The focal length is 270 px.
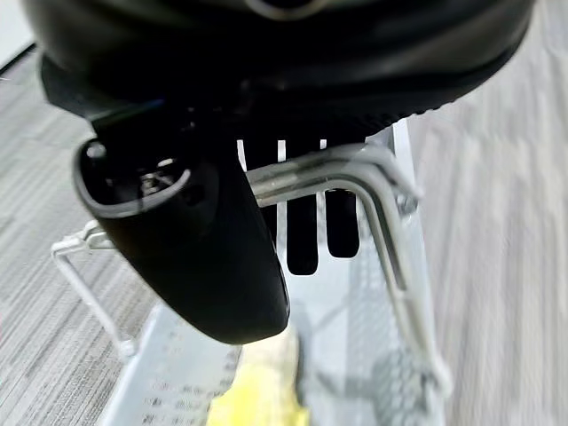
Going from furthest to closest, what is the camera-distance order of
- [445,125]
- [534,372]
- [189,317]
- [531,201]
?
1. [445,125]
2. [531,201]
3. [534,372]
4. [189,317]

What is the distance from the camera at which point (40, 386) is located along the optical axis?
64.6cm

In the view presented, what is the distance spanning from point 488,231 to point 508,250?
0.061 meters

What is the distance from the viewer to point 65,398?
0.620m

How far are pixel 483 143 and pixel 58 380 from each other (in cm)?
133.6

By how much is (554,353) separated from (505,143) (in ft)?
1.952

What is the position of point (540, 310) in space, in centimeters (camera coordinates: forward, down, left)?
(56.0, 18.7, -54.6)

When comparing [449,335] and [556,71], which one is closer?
[449,335]

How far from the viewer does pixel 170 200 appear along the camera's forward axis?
0.051 m

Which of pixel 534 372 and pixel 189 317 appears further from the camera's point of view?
pixel 534 372

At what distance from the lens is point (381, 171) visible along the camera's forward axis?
0.083 m

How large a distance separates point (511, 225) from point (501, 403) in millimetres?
409

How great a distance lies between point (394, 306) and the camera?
125 mm

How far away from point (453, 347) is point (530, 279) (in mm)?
243

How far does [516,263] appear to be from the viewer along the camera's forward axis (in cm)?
61.9

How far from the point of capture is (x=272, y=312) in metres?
0.082

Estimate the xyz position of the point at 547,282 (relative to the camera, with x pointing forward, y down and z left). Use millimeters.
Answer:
(585, 134, -584)

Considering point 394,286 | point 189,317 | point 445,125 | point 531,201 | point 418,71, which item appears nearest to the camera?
point 418,71

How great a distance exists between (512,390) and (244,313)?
0.679 metres

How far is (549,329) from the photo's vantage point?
53.8cm

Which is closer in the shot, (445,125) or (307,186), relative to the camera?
(307,186)

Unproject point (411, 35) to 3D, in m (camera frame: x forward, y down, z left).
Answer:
(0.044, -0.031, -0.021)

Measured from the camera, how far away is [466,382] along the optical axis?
52.0 cm
